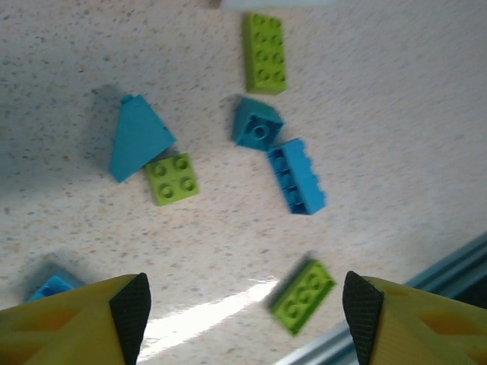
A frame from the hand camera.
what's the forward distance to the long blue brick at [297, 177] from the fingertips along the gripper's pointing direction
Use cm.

Looks like 15.2 centimeters.

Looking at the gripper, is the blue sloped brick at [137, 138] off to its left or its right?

Left for the blue sloped brick at [137, 138].

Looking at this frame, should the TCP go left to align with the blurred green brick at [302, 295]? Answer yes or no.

no

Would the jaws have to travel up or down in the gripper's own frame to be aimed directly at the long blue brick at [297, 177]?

To aim directly at the long blue brick at [297, 177], the end effector must shift, in its own frame, down.

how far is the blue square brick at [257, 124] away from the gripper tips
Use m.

I estimate 0.167 meters.

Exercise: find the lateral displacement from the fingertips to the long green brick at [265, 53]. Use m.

From here, 0.013 meters right.

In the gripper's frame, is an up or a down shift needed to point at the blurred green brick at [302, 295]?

Shift down.

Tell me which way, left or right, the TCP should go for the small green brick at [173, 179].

Left!

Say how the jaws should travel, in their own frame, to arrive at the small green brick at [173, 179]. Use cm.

You'd move 5.4 centimeters left, 2.1 centimeters down and 12.1 centimeters forward.

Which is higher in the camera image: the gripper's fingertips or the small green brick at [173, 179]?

In the camera image, the small green brick at [173, 179] appears higher than the gripper's fingertips.

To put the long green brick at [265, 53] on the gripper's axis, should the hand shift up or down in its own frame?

To aim directly at the long green brick at [265, 53], the end effector must shift, in its own frame, up.

